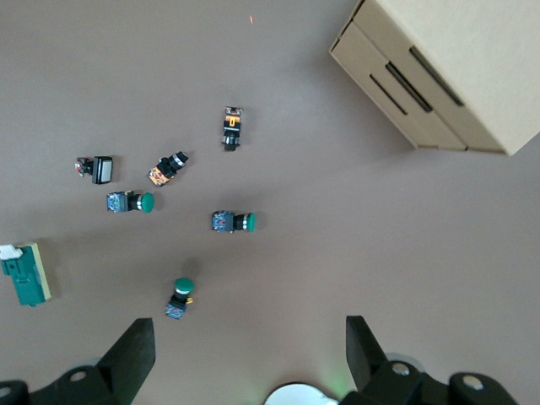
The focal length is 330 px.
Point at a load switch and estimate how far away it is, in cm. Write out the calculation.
Location: (24, 274)
Edges: (16, 245), (33, 306)
Size in pixels = √((33 − 16)² + (306 − 245)²) = 63 px
True size ≈ 12.9 cm
Depth = focal length × true size ÷ size in pixels = 330 × 12.9 ÷ 63 = 67.6 cm
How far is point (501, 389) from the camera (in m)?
0.10
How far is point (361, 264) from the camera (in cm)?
66.1
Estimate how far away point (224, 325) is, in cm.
68.9
